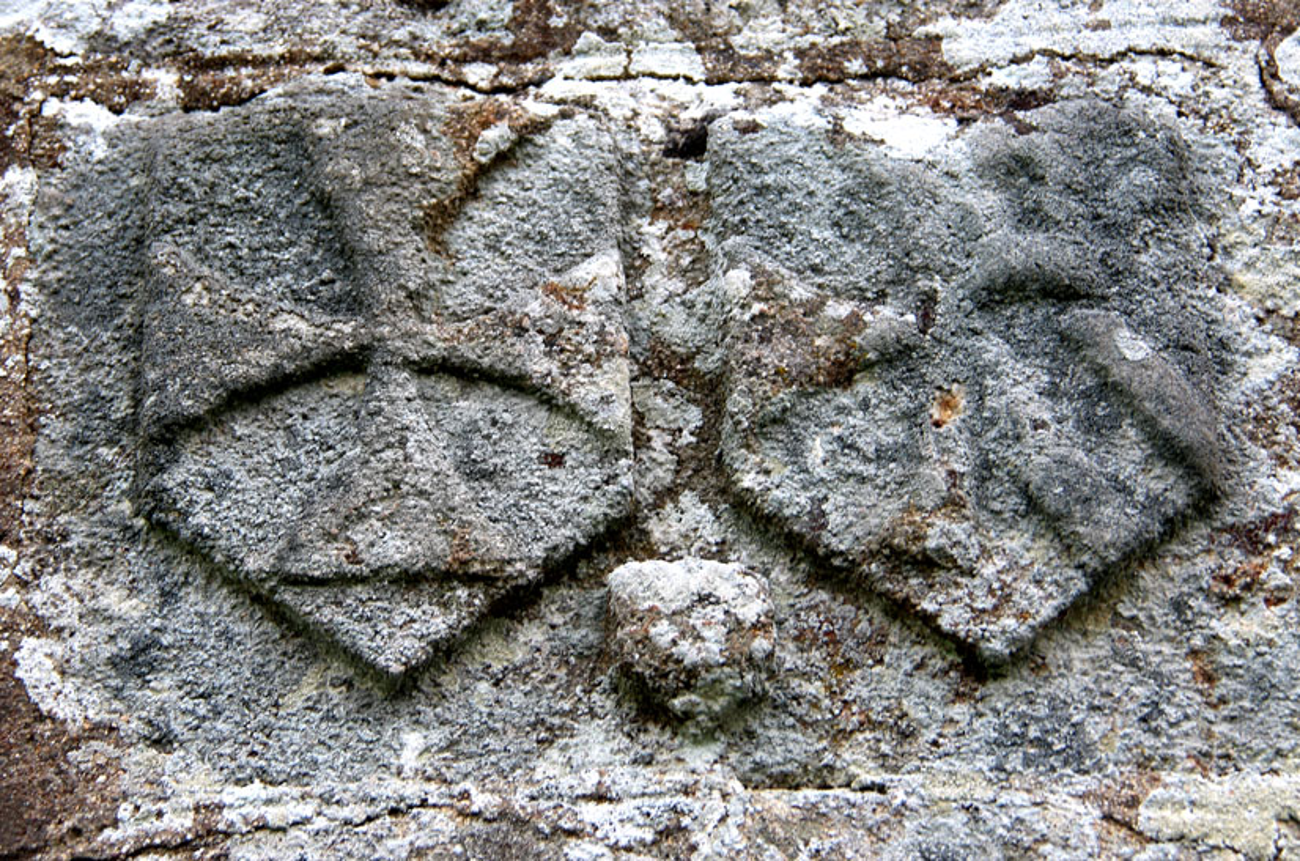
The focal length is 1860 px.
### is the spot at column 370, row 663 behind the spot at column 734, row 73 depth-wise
Nope.

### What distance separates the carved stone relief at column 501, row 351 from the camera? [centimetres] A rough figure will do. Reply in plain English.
About 96 centimeters from the camera.

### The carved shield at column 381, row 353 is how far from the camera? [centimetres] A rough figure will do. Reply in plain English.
About 96 centimeters from the camera.

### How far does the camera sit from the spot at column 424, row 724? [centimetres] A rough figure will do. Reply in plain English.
Looks like 90 centimeters.

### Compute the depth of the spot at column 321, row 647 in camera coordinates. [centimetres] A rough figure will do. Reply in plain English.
92 centimeters.

